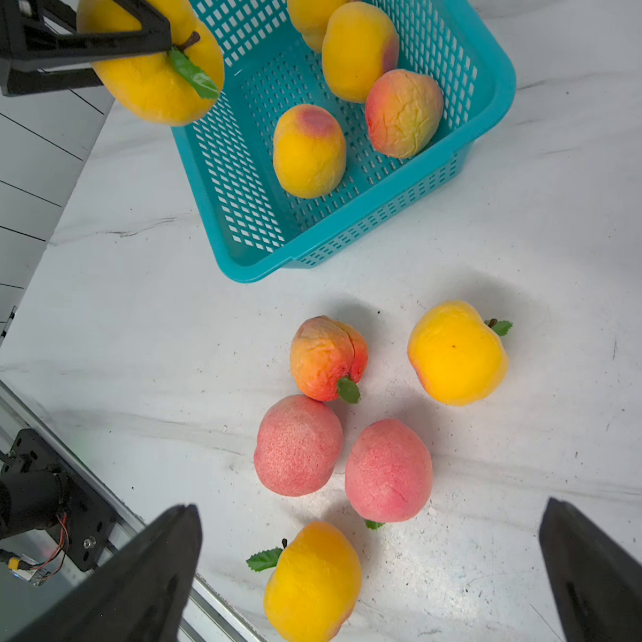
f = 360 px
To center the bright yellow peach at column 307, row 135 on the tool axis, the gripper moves 2.3 in left and 3.3 in up.
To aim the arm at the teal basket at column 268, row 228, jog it 4.2 in left and 0.0 in up.
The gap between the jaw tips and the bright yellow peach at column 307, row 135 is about 12.7 in.
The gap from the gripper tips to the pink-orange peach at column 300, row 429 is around 8.3 in.
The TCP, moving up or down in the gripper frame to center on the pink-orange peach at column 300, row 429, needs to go 4.6 in down.
